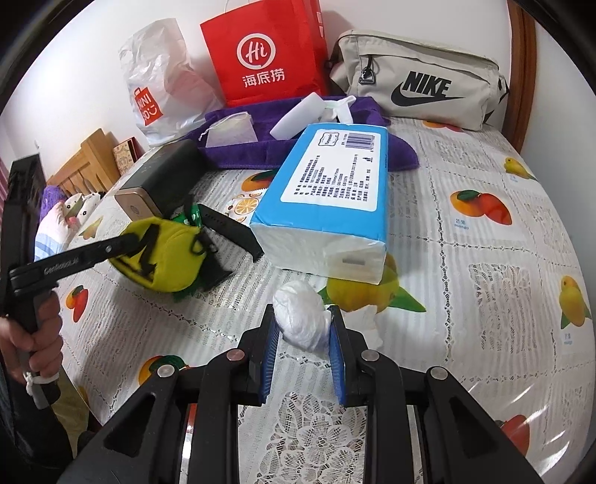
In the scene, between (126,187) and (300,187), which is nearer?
(300,187)

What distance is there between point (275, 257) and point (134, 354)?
16.5 centimetres

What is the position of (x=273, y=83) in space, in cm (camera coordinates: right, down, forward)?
(-6.0, -34.8, 37.4)

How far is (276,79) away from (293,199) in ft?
1.267

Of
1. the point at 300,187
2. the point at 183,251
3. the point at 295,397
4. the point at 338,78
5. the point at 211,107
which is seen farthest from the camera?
the point at 211,107

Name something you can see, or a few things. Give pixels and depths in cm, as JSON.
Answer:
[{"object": "blue tissue pack", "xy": [328, 208], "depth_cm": 14.2}, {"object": "crumpled white plastic bag", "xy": [301, 317], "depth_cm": 11.0}]

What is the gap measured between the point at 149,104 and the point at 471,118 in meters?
0.688

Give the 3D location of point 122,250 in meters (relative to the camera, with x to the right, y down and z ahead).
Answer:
(-0.170, -0.002, 0.167)

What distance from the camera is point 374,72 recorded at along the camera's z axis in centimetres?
30.6

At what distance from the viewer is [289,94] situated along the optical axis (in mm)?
388

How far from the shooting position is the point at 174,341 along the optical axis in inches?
6.32

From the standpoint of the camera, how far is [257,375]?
0.069 metres

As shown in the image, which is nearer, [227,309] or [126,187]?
[227,309]

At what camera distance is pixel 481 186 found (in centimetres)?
21.5

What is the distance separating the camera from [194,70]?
15.46 inches

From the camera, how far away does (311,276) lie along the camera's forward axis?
0.591 feet

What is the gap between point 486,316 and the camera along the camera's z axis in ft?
0.425

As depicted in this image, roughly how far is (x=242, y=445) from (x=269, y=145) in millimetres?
303
